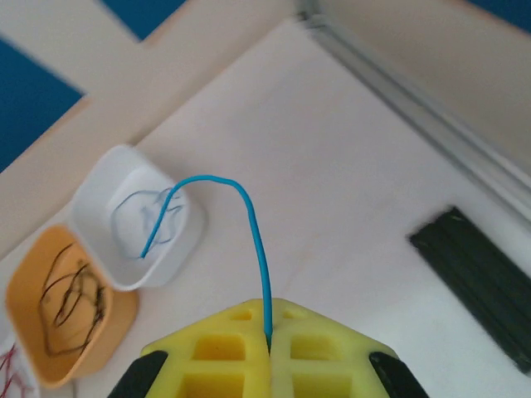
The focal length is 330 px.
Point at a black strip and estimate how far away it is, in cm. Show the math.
Location: (493, 288)
Edge pixels: (466, 306), (514, 265)
Size in the image = sqrt((514 - 466)^2 + (306 - 265)^2) = 63 px
Physical size: about 5.8 cm
Distance from the camera = focal length * physical size / size in the image = 330 * 5.8 / 63 = 30.4 cm
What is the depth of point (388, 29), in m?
0.440
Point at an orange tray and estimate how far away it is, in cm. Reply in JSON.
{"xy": [70, 321], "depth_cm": 53.7}
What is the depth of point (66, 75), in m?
0.498
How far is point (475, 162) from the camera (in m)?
0.376
